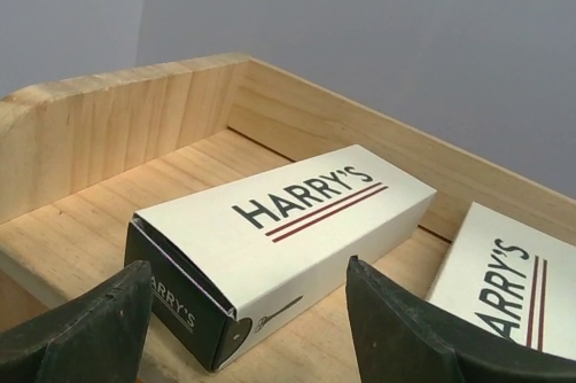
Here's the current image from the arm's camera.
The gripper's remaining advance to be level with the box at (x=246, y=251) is 13mm.
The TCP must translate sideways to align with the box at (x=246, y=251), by 1mm left.
